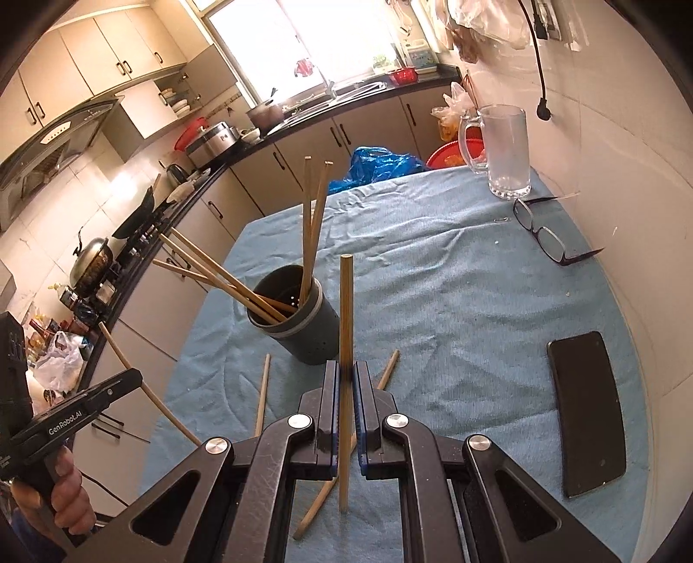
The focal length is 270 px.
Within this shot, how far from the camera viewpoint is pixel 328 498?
0.21 m

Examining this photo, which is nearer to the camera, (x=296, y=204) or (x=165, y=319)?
(x=165, y=319)

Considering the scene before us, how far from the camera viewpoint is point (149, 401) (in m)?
0.80

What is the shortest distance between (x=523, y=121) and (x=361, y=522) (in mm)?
535

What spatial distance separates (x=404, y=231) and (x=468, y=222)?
0.10 metres

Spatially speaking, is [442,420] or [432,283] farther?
[432,283]

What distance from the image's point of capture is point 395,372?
0.28 m

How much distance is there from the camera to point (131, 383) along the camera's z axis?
6.69 inches

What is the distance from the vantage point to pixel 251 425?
0.977 feet

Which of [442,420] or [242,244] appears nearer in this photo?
[442,420]

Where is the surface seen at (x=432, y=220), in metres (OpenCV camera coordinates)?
(0.146, -0.126, 0.395)

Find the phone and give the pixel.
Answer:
(584, 411)

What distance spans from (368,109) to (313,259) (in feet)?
4.14

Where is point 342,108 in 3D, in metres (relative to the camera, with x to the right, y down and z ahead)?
(0.005, -0.975, 1.102)

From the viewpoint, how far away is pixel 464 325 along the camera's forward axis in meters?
0.27

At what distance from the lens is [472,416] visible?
8.34 inches

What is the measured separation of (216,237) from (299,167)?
24.63 inches

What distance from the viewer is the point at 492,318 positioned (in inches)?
10.34
